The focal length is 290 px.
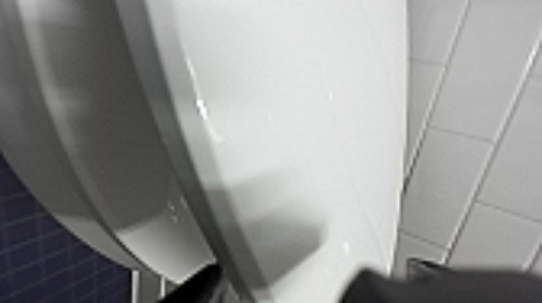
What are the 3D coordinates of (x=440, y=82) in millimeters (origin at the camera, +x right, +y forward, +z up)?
(238, 396, 106)

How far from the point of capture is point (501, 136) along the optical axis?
0.368 meters

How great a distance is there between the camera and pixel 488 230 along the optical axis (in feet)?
1.275

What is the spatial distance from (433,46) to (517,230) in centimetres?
26.6

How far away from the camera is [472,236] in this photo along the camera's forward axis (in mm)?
399

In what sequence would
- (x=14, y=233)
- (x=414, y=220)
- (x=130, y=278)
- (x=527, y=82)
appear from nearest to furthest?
(x=527, y=82) < (x=414, y=220) < (x=14, y=233) < (x=130, y=278)

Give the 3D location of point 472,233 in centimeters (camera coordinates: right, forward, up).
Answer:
(28.4, 39.8, -10.3)

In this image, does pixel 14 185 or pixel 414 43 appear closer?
pixel 414 43

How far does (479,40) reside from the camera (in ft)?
1.205

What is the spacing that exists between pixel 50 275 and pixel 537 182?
867mm

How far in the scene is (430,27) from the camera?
0.394 meters

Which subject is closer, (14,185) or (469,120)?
(469,120)

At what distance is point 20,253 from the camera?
1.823 feet

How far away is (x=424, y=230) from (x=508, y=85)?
22.1 centimetres

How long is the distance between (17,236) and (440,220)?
0.735 m

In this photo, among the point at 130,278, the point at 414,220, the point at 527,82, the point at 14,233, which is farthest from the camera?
the point at 130,278

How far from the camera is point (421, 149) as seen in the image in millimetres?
419

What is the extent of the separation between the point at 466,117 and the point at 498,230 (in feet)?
0.514

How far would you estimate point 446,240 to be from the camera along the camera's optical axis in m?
0.415

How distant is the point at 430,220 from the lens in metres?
0.423

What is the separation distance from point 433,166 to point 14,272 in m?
0.769

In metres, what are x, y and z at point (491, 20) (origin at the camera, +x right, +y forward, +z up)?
(0.280, 0.358, 0.173)
